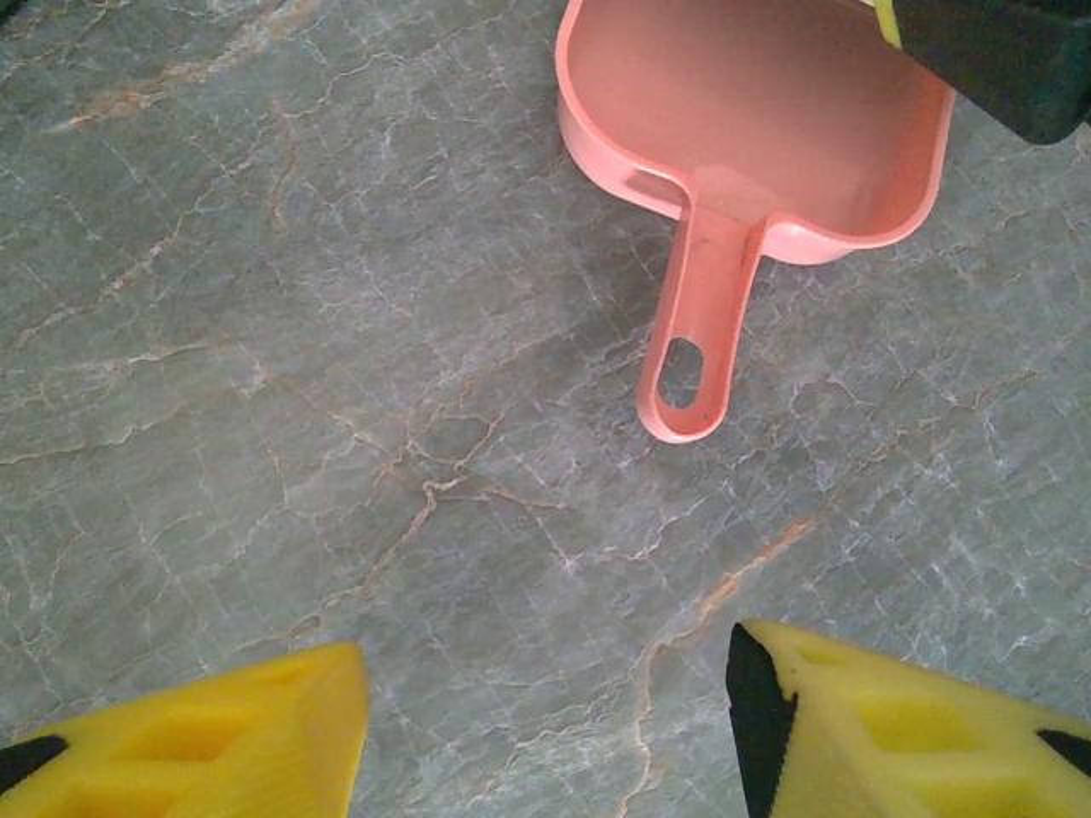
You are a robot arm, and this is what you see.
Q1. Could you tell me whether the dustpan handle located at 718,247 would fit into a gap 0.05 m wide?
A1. Yep

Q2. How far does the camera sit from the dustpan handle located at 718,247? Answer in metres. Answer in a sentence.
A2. Seen from the camera, the dustpan handle located at 718,247 lies at a depth of 0.215 m.

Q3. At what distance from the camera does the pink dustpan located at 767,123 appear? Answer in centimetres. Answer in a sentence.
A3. In camera coordinates, the pink dustpan located at 767,123 has a depth of 24.7 cm.

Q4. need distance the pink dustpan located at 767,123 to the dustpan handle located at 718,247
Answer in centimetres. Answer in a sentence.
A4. distance from the pink dustpan located at 767,123 to the dustpan handle located at 718,247 is roughly 6.9 cm

